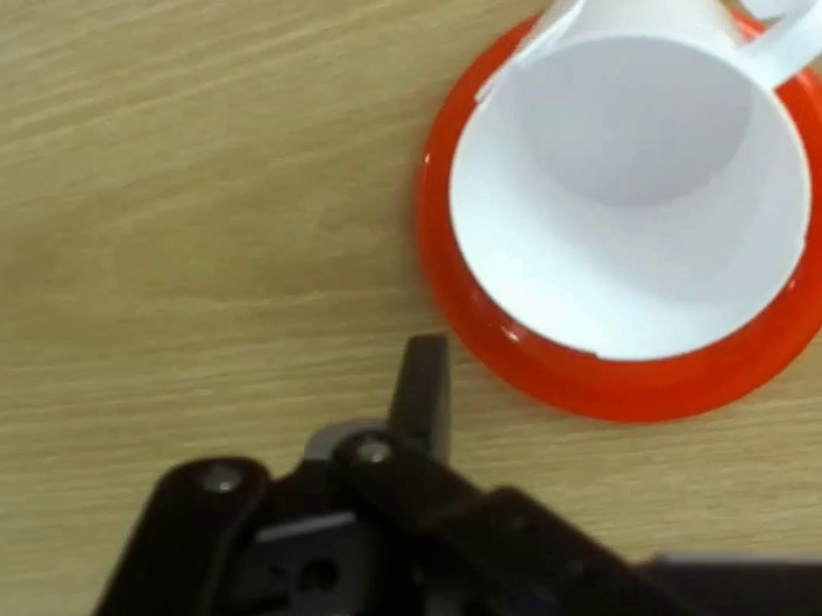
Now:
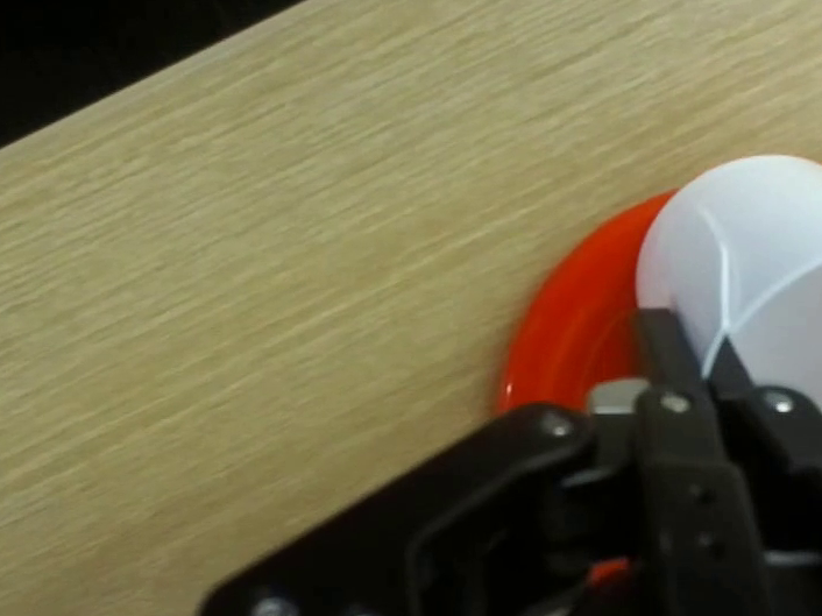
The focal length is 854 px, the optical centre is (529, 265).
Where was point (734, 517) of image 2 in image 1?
on the gripper
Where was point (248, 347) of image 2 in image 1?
[222, 51]
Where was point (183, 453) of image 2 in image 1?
[156, 134]
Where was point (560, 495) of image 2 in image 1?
on the gripper
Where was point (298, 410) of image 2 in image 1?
[256, 118]
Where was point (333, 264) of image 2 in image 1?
out of view
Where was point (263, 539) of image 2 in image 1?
[211, 226]
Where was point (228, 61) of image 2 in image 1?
out of view
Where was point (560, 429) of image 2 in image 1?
on the gripper
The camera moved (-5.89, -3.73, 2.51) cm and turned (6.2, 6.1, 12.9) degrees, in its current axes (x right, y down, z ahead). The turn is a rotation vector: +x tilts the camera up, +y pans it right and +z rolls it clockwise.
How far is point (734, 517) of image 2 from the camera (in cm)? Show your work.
Match in image 1: it moves with the camera, so can't triangulate
Depth by eye ≈ 9.4 cm
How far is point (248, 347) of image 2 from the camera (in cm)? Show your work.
Match in image 1: (222, 51)
Lens distortion: small
Without the rotation = (222, 51) rotated by (-6.2, -6.1, -12.9) degrees = (90, 224)
Shift in x = 90 - 248 = -158 px
Pixels from centre = 90 - 529 = -439 px
Depth = (focal length · move right - pixels from centre · move ahead) / shift = (854 · (-5.89) - (-439) · 2.51) / (-158) = (-5030.06 - (-1101.89)) / (-158) = -3928.17 / (-158) = 24.9 cm
